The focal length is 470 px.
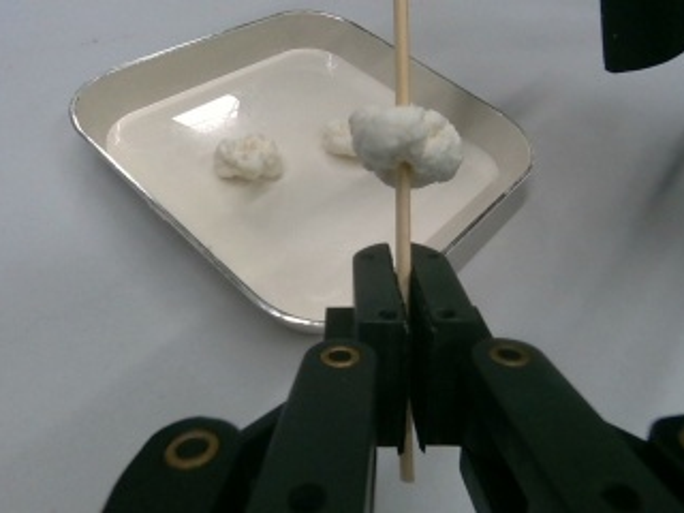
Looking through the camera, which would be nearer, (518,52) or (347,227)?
(347,227)

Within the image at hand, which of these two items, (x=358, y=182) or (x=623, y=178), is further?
(x=623, y=178)

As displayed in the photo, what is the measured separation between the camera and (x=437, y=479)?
0.429 feet

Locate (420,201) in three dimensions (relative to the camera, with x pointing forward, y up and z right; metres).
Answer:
(0.195, 0.023, 0.033)

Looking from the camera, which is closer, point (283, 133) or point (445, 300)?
point (445, 300)

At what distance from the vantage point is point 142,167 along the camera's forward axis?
0.598 feet

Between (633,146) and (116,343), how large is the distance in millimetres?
267

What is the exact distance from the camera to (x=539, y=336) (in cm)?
16.5

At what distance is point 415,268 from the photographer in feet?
0.273

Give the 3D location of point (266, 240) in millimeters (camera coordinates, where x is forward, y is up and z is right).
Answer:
(170, 6, -28)

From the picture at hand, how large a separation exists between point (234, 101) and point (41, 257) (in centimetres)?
10.7

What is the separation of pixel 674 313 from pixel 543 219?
2.45 inches

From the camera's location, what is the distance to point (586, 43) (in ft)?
1.052

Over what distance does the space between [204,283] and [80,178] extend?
0.225 ft

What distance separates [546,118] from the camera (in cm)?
25.4

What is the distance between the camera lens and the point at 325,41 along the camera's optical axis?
25.1 cm

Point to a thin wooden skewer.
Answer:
(402, 65)

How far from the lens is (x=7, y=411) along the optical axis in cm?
12.5
